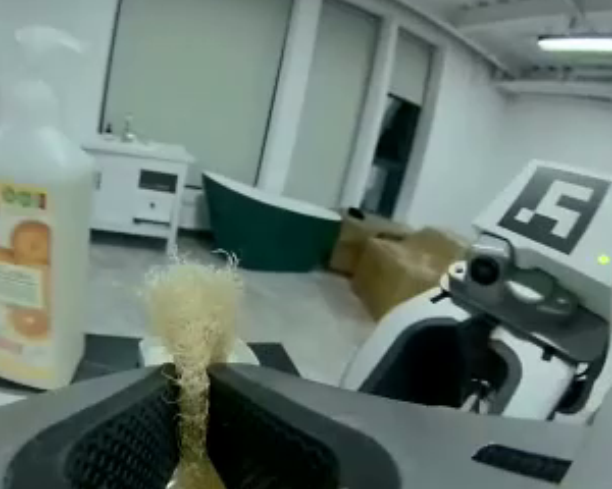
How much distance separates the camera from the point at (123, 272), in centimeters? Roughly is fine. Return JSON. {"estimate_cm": 184}
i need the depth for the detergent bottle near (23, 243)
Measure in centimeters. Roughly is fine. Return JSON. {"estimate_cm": 15}
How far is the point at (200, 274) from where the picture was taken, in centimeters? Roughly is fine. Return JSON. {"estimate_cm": 11}
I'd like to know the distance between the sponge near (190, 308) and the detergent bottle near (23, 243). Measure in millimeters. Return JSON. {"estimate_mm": 164}
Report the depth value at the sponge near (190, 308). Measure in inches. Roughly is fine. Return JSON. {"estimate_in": 4}
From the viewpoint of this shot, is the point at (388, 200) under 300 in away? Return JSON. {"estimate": true}
